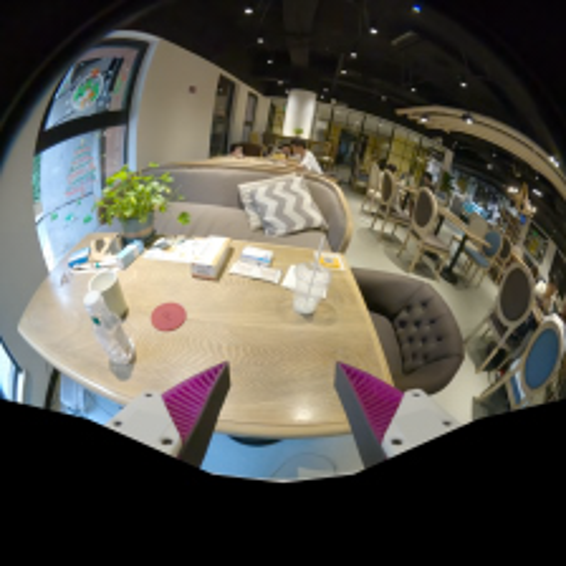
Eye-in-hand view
Q: Estimate the real-world distance between the potted plant located at 132,195 and the red coaster located at 170,317. Report lengths in centimeters.
A: 43.1 centimetres.
Q: How much extra depth does the potted plant located at 132,195 have over the point at 173,425? Report lengths in centimeters.
A: 47.2 centimetres.
Q: Compared with the pale wooden table located at 241,317, is the point at 390,226 farther from the camera?
A: Yes.
Q: I'd like the distance from the camera to the red coaster located at 170,317. Report lengths in centimeters.
A: 46.0 centimetres.
Q: I'd like to know the distance between the point at 405,140 and the pale wooden table located at 241,317. Report lengths in centimeters.
A: 680.8 centimetres.
Q: Estimate how far from the lens the point at 233,420 is. Report lengths in centimeters.
A: 31.1 centimetres.
